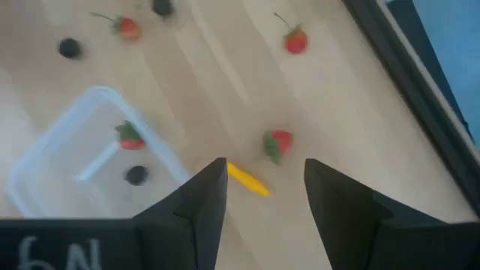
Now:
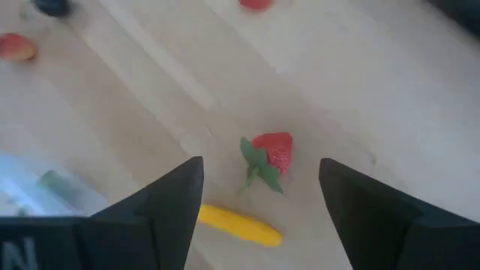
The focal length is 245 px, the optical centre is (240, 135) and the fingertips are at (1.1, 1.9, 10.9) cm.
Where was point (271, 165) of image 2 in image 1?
[277, 150]
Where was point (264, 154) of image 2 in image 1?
[275, 143]
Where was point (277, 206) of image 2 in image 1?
[274, 174]
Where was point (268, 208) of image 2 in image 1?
[268, 174]
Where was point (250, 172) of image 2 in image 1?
[264, 151]
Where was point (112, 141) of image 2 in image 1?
[178, 107]
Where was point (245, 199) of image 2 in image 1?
[256, 165]
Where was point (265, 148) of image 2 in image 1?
[276, 138]
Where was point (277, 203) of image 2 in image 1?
[274, 172]
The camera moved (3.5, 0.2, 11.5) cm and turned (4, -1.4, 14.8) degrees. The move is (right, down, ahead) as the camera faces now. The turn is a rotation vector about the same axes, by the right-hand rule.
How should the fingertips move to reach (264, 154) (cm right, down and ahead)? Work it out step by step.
Match in image 1: (275, 143)
Lens distortion: small
Corrected for the turn = (275, 143) rotated by (-4, 1.4, -14.8) degrees = (284, 150)
Disparity in x = 284 − 264 = 20 px
Pixels from centre = 284 − 240 = 44 px
Depth = (focal length × move right − pixels from centre × move ahead) ÷ disparity = (245 × 3.5 − 44 × 11.5) ÷ 20 = (857.5 − 506) ÷ 20 = 351.5 ÷ 20 = 17.6 cm
Right of the camera = (x − centre x) × depth ÷ focal length = (264 − 240) × 17.6 ÷ 245 = 1.7 cm
Down from the camera = (y − centre y) × depth ÷ focal length = (154 − 135) × 17.6 ÷ 245 = 1.4 cm
From the fingertips = (right, down, depth) − fingertips = (1.7, 1.4, 17.6) − (1.1, 1.9, 10.9) = (0.6, -0.5, 6.7) cm
Between the fingers? no
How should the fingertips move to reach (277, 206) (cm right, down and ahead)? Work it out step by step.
Match in image 1: (274, 174)
Lens distortion: small
Corrected for the turn = (274, 174) rotated by (-4, 1.4, -14.8) degrees = (292, 181)
Disparity in y = 181 − 206 = -25 px
Pixels from centre = 181 − 135 = 46 px
Depth = (focal length × move down − pixels from centre × move ahead) ÷ disparity = (245 × 0.2 − 46 × 11.5) ÷ (-25) = (49 − 529) ÷ (-25) = -480 ÷ (-25) = 19.2 cm
Right of the camera = (x − centre x) × depth ÷ focal length = (277 − 240) × 19.2 ÷ 245 = 2.9 cm
Down from the camera = (y − centre y) × depth ÷ focal length = (206 − 135) × 19.2 ÷ 245 = 5.6 cm
From the fingertips = (right, down, depth) − fingertips = (2.9, 5.6, 19.2) − (1.1, 1.9, 10.9) = (1.8, 3.7, 8.3) cm
Between the fingers? no
